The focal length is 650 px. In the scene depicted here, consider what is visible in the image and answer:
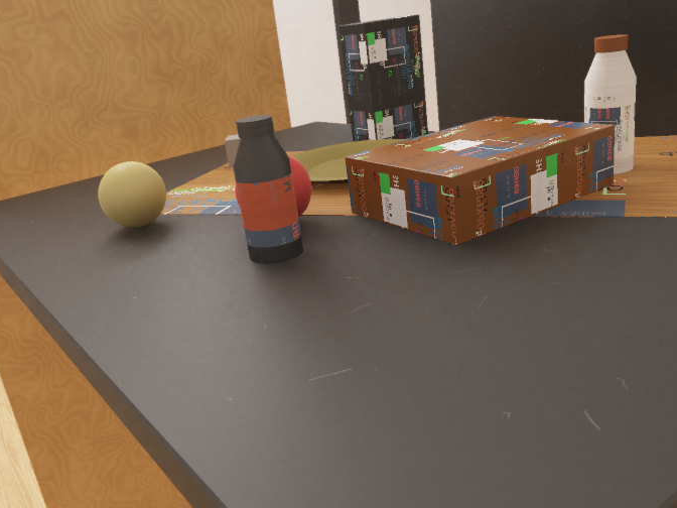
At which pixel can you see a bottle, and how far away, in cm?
(266,193), 52.7 cm

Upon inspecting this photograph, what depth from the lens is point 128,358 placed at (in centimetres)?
41.9

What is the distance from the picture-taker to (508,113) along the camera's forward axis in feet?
4.242

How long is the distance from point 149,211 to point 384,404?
0.428 meters

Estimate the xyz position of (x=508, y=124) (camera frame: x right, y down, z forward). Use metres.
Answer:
(0.175, -0.134, 0.676)

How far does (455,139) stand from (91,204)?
48.2 centimetres

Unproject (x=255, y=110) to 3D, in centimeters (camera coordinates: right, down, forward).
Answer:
(-16.5, -28.4, 127.6)

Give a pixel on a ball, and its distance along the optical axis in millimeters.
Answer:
(132, 194), 664 millimeters

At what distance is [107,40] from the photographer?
3.537ft

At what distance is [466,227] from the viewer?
53.4cm

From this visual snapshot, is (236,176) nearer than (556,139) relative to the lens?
Yes

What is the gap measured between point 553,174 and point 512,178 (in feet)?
0.173

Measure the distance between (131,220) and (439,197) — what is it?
0.335 meters

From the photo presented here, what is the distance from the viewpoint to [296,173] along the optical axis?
0.614 meters

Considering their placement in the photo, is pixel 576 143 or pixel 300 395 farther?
pixel 576 143

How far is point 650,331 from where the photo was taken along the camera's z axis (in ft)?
1.225

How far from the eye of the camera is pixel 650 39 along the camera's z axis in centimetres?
103.4

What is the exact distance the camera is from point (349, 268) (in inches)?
20.36

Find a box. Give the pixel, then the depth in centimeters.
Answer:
(385, 79), 91.7 centimeters

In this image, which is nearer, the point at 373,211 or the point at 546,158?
the point at 546,158
